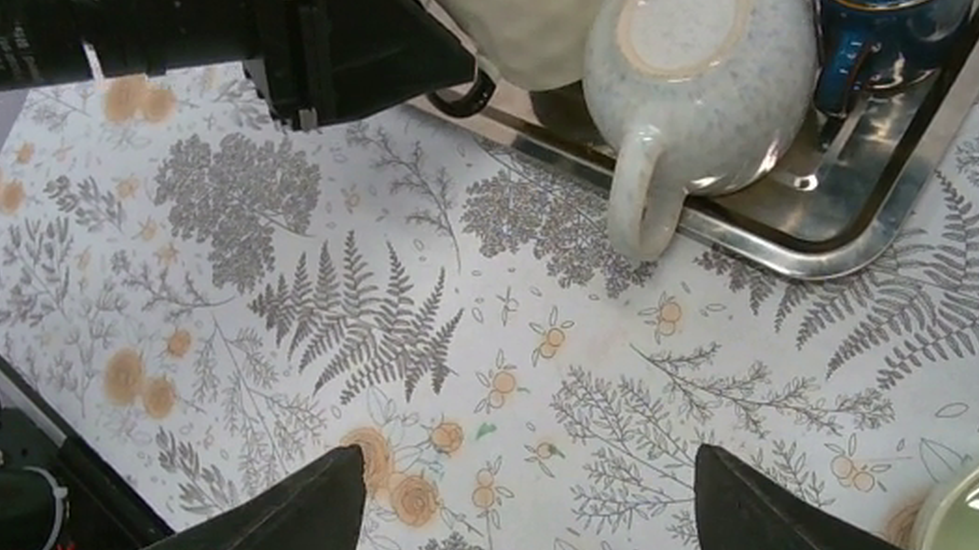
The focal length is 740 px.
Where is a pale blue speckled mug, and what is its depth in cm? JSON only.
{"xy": [702, 45], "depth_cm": 27.6}
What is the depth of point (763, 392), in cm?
33.5
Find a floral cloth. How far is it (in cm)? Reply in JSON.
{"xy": [237, 297], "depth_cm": 47.6}
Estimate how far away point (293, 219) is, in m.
0.466
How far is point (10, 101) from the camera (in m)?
0.635
